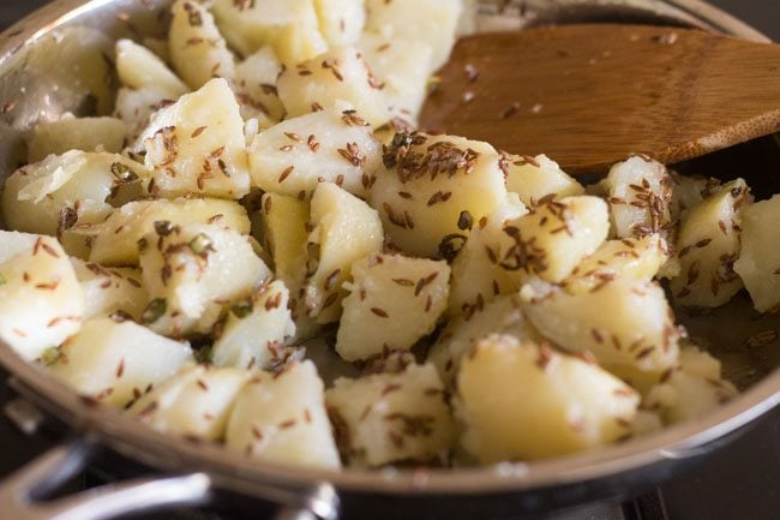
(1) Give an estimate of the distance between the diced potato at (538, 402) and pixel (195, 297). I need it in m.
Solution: 0.095
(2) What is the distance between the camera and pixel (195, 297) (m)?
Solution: 0.358
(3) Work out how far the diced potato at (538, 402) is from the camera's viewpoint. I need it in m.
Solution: 0.311
